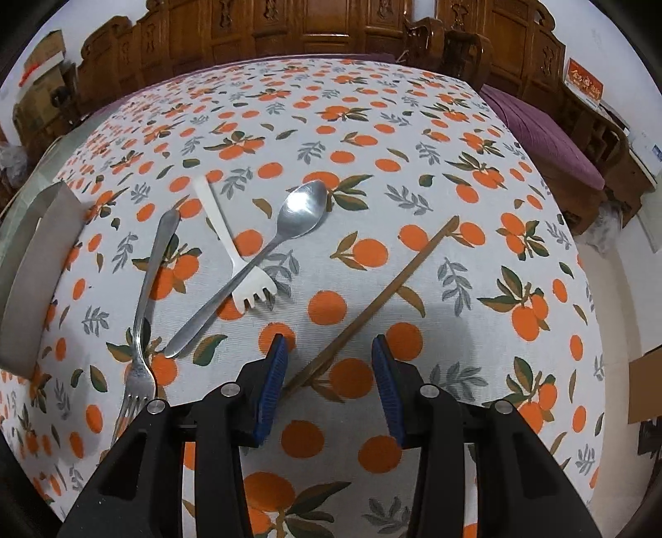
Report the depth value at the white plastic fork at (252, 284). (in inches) 5.6
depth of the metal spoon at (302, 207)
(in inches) 6.1
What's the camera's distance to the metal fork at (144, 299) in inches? 5.4
